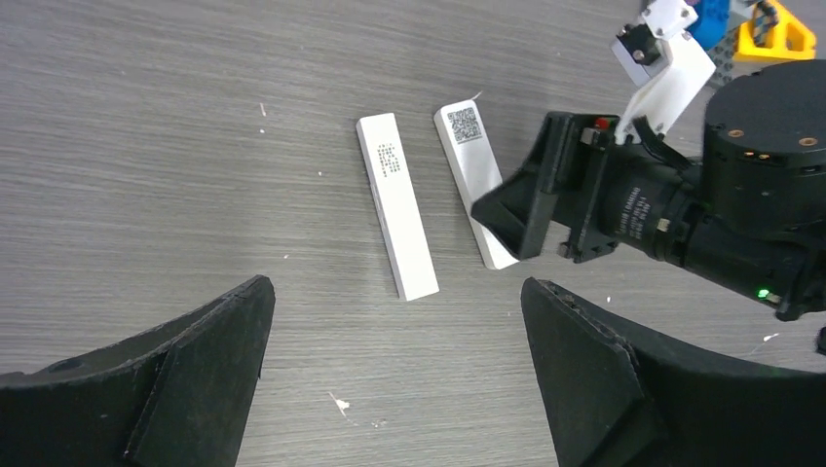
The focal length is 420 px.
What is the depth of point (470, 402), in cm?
37.2
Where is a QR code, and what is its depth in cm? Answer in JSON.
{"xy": [463, 117], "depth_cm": 36.5}
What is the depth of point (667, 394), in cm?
6.9
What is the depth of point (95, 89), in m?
0.302
